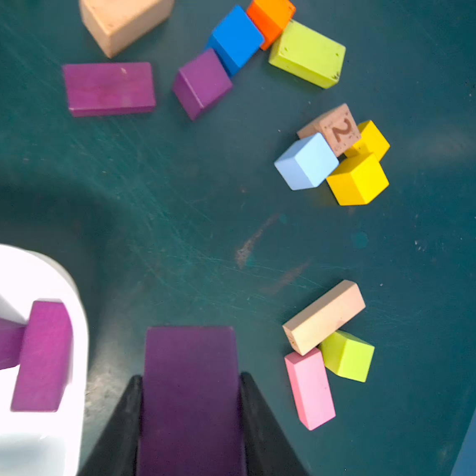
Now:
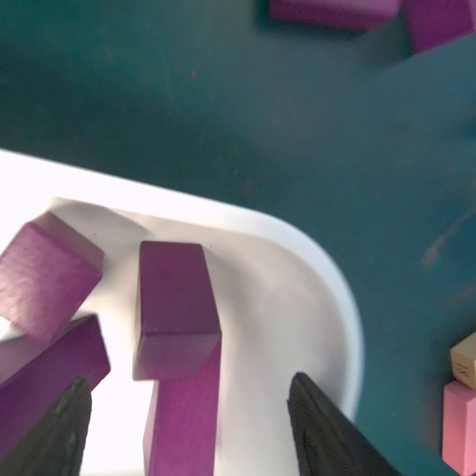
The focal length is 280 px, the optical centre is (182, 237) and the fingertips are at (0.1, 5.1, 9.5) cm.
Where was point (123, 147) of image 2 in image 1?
out of view
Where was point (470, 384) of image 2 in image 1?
[298, 351]
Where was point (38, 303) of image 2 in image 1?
out of view
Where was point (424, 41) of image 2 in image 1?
[193, 113]
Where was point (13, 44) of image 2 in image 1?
out of view
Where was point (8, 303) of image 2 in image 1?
out of view
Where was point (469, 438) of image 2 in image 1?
[304, 395]
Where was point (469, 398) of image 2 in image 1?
[296, 362]
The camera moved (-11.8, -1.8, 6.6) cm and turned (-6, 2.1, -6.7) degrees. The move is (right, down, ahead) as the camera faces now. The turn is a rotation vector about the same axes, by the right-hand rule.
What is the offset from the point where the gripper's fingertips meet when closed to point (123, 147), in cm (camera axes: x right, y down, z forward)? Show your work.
In image 1: out of view, so can't triangulate
Estimated depth ≈ 12.3 cm
Right of the camera ≈ -2.6 cm
Down from the camera ≈ -3.7 cm
Offset = (right, down, depth) − fingertips = (-2.6, -3.7, 12.3) − (0.1, 5.1, 9.5) = (-2.7, -8.8, 2.8) cm
Would the fingertips close on that exact spot? no
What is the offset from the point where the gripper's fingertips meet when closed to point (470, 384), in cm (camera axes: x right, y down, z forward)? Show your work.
In image 1: (298, 351)
Lens distortion: small
Without the rotation = (298, 351) rotated by (6, -2.1, 6.7) degrees = (270, 328)
Parallax in x = 270 − 470 = -200 px
Pixels from centre = 270 − 182 = 88 px
Depth = (focal length × move right − pixels from centre × move ahead) ÷ parallax = (280 × (-11.8) − 88 × 6.6) ÷ (-200) = (-3304 − 580.8) ÷ (-200) = -3884.8 ÷ (-200) = 19.4 cm
Right of the camera ≈ 20.0 cm
Down from the camera ≈ 9.6 cm
Offset = (right, down, depth) − fingertips = (20.0, 9.6, 19.4) − (0.1, 5.1, 9.5) = (19.9, 4.5, 9.9) cm
Would the fingertips close on that exact spot? no
